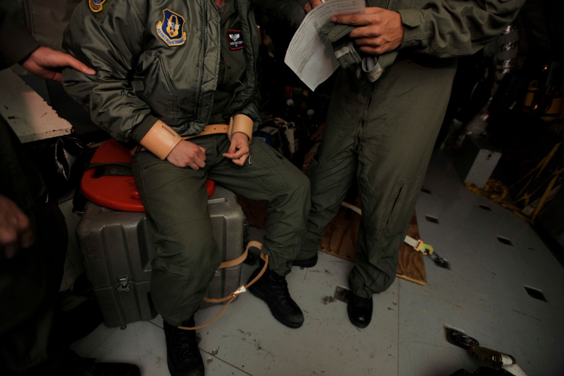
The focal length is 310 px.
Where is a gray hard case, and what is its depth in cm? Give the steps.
Location: (136, 251)
Edges: (86, 270), (243, 235)
Size in pixels = sqrt((243 - 86)^2 + (270 - 235)^2) = 161 px
True size: about 51.0 cm
Distance from the camera = focal length * true size / size in pixels = 310 * 51.0 / 161 = 98.2 cm
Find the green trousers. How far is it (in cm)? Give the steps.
Location: (378, 160)
Edges: (352, 291), (405, 60)
Size in pixels = sqrt((405 - 352)^2 + (291 - 60)^2) = 237 px
True size: about 79.0 cm
Distance from the camera = focal length * true size / size in pixels = 310 * 79.0 / 237 = 103.3 cm
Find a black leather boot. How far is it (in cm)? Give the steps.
Location: (277, 297)
Edges: (255, 270), (299, 326)
Size in pixels = sqrt((299 - 255)^2 + (326 - 270)^2) = 71 px
True size: about 27.0 cm
Distance from the camera = focal length * true size / size in pixels = 310 * 27.0 / 71 = 117.9 cm
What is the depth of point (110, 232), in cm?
89.4
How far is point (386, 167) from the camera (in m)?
0.99
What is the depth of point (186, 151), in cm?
92.7
